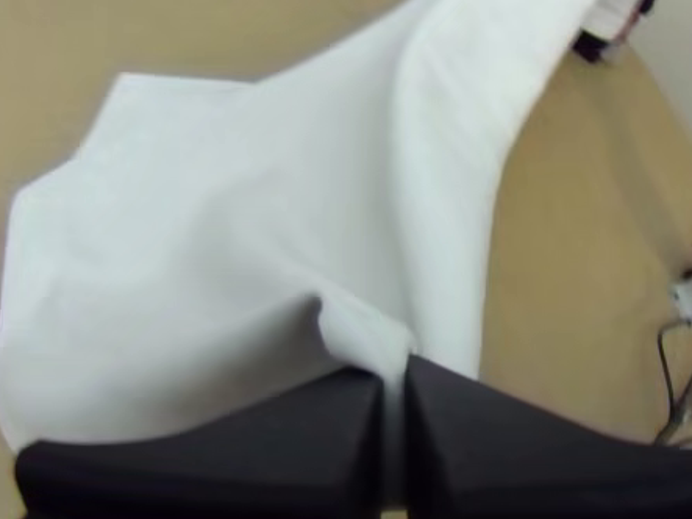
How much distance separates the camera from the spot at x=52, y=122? Roughly 35.3 centimeters.
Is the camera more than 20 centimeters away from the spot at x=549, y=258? yes
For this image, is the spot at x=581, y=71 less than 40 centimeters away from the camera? no
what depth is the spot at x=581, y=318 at The camera is 49.0 centimeters from the spot at x=581, y=318.
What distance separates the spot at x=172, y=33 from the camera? 42.3 centimeters or so.
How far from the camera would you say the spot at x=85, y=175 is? That's 34.8 centimeters.
